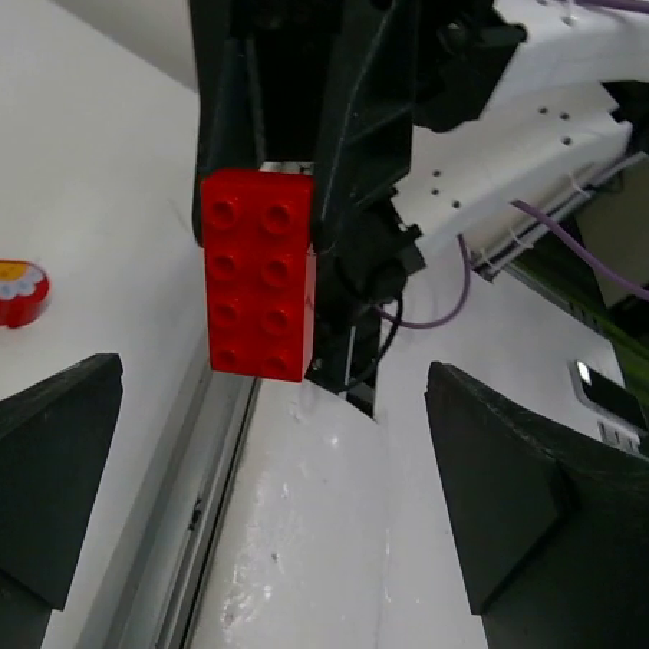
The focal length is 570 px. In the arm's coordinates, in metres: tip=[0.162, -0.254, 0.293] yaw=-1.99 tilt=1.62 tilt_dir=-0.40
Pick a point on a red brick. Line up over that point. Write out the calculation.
Red brick: pixel (257, 274)
Going straight down, the gripper lands at: (46, 614)
Offset right in the picture ≈ -0.005 m (measured parallel to the ground, though from here the point appears right of the landing spot)
Offset up in the picture ≈ 0.035 m
Picture right, in the arm's axes = (cos(yaw), sin(yaw)) = (cos(-1.99), sin(-1.99)) = (-0.407, -0.913)
Picture up, in the arm's axes = (-sin(yaw), cos(yaw)) = (0.913, -0.407)
Move = offset right * picture right + offset up * picture up = -0.005 * (-0.407, -0.913) + 0.035 * (0.913, -0.407) = (0.034, -0.010) m
Target = tip + move = (0.162, -0.254) + (0.034, -0.010) = (0.196, -0.264) m
Length of the move = sqrt(0.034^2 + (-0.010)^2) = 0.035 m
Already lined up (within 0.02 m)? 0.035 >= 0.02, so no
